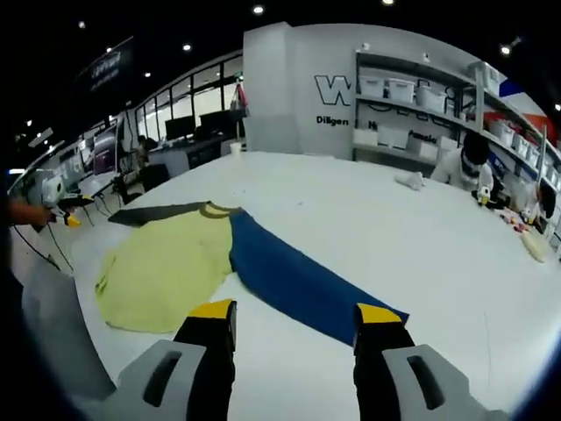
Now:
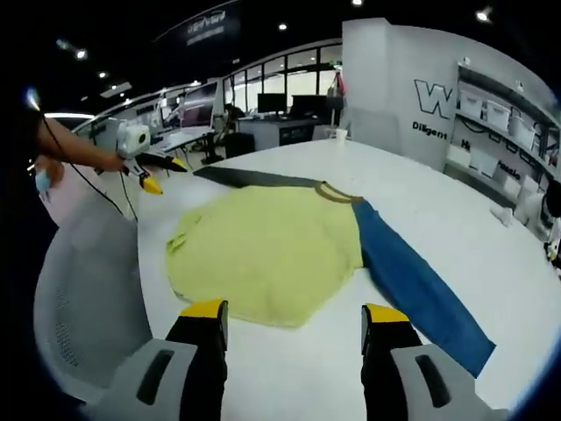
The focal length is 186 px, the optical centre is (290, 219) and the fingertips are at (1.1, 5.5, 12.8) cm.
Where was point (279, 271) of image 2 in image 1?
[169, 290]
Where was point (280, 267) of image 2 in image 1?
[170, 287]
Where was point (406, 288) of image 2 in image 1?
[274, 282]
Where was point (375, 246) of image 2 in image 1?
[246, 250]
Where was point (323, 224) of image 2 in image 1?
[204, 241]
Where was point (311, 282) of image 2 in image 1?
[191, 294]
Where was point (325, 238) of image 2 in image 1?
[204, 253]
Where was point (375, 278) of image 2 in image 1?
[243, 279]
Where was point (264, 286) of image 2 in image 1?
[161, 305]
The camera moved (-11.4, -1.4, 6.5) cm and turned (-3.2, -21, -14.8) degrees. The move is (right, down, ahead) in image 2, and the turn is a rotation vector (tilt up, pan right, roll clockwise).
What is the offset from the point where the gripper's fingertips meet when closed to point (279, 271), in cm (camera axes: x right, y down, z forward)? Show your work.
Match in image 1: (169, 290)
Lens distortion: too large to triangulate
Estimated depth ~ 26.7 cm
Right of the camera ~ -1.7 cm
Down from the camera ~ 7.6 cm
Offset = (right, down, depth) - fingertips = (-1.7, 7.6, 26.7) - (1.1, 5.5, 12.8) = (-2.8, 2.1, 13.9) cm
Would the fingertips close on that exact spot? no
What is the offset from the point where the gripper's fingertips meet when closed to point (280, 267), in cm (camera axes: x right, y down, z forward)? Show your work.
Match in image 1: (170, 287)
Lens distortion: too large to triangulate
Estimated depth ~ 27.2 cm
Right of the camera ~ -1.5 cm
Down from the camera ~ 7.2 cm
Offset = (right, down, depth) - fingertips = (-1.5, 7.2, 27.2) - (1.1, 5.5, 12.8) = (-2.6, 1.7, 14.4) cm
Would the fingertips close on that exact spot? no
